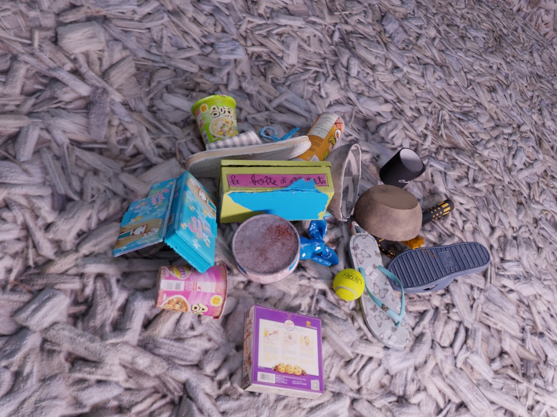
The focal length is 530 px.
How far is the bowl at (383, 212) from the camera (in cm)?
124.2
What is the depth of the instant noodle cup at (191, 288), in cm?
91.0
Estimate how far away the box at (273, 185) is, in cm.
106.3
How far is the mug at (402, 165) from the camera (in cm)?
139.8
